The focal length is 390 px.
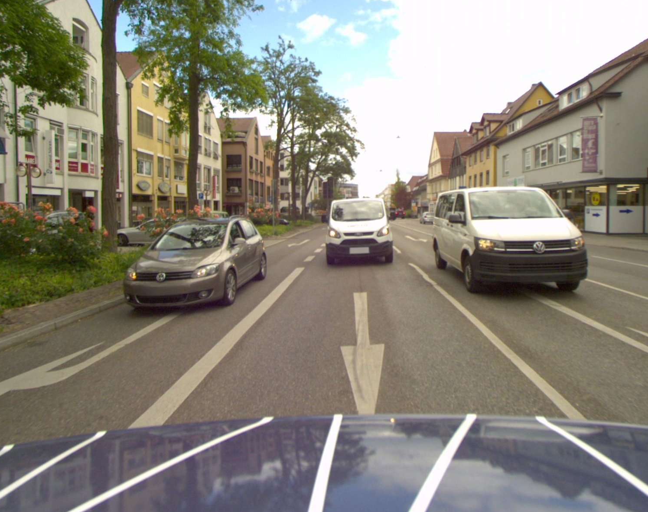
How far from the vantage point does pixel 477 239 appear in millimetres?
6513

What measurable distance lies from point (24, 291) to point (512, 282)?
26.8 feet

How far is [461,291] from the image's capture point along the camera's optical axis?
7806 millimetres

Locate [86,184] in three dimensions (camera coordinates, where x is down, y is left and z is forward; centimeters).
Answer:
(-455, 1485, 2512)

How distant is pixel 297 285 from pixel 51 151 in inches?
809

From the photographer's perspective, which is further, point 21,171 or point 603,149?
point 603,149

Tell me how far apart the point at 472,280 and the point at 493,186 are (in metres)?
36.8

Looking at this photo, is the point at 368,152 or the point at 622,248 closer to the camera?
the point at 622,248

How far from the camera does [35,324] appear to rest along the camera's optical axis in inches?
246

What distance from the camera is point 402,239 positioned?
21904 mm

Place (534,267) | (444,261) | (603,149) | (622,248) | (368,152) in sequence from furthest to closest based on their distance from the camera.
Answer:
(368,152) → (603,149) → (622,248) → (444,261) → (534,267)

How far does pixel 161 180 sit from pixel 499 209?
32.6 m

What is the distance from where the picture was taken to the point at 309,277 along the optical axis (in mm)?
10302

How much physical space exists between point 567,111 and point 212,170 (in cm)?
3779

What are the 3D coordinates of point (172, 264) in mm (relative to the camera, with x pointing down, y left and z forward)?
(117, 2510, 6747)

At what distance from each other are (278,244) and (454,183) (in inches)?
1638

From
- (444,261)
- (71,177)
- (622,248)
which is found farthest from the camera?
(71,177)

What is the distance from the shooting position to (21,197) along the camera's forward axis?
20972 mm

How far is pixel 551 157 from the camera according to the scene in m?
29.8

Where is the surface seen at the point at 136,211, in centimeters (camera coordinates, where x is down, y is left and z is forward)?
(-420, 1719, 3700)

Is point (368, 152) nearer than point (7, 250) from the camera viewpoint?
No

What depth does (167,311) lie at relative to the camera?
6.34 meters

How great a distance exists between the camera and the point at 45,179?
22485 mm
